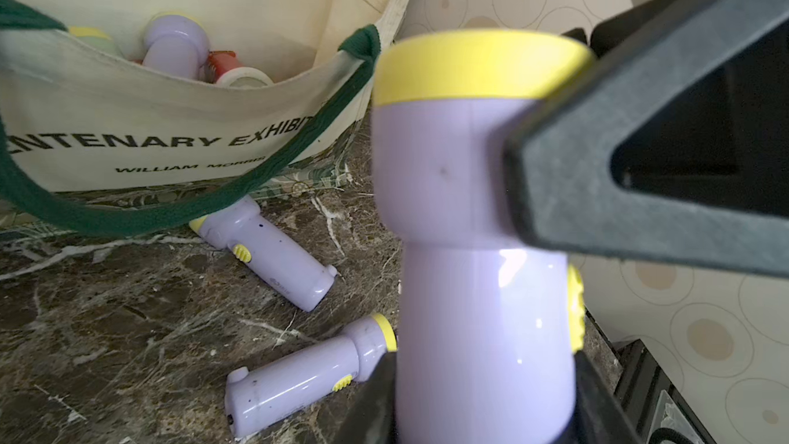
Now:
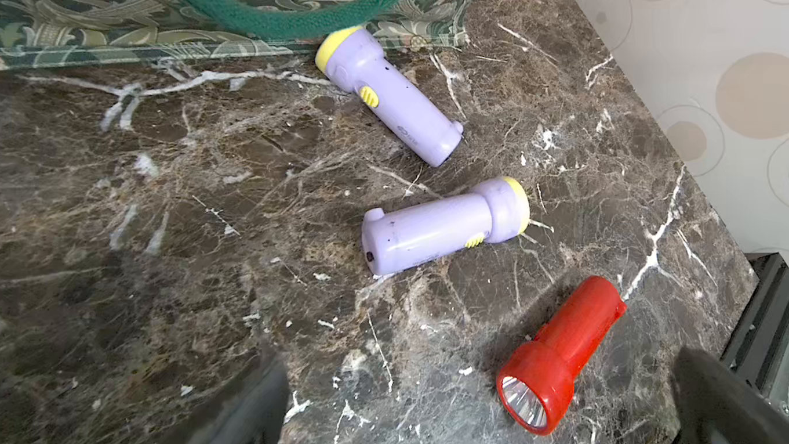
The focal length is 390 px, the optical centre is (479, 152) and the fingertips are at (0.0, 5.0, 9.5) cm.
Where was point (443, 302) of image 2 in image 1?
out of view
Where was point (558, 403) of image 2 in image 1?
out of view
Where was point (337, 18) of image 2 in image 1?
[204, 205]
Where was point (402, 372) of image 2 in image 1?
out of view
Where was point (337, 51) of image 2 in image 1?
[210, 217]
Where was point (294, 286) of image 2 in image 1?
out of view
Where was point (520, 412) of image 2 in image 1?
out of view
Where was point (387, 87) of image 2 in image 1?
[260, 243]
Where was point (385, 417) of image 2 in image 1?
out of view
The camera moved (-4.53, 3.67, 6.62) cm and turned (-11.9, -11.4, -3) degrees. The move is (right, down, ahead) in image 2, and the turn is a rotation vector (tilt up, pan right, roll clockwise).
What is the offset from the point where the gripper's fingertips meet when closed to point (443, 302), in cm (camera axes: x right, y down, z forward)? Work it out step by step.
Same point in image 1: out of view, so can't triangulate
Depth ≈ 27.8 cm
Right of the camera ≈ -2.6 cm
Down from the camera ≈ 10.0 cm
Offset = (right, down, depth) - fingertips = (-2.6, 10.0, 27.8) - (0.0, 5.0, 9.5) = (-2.6, 5.0, 18.3) cm
Between the fingers? no
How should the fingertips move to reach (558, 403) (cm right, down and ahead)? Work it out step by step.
Same point in image 1: out of view, so can't triangulate
Depth ≈ 24.1 cm
Right of the camera ≈ 4.9 cm
Down from the camera ≈ 14.5 cm
Offset = (right, down, depth) - fingertips = (4.9, 14.5, 24.1) - (0.0, 5.0, 9.5) = (4.9, 9.5, 14.6) cm
Between the fingers? no
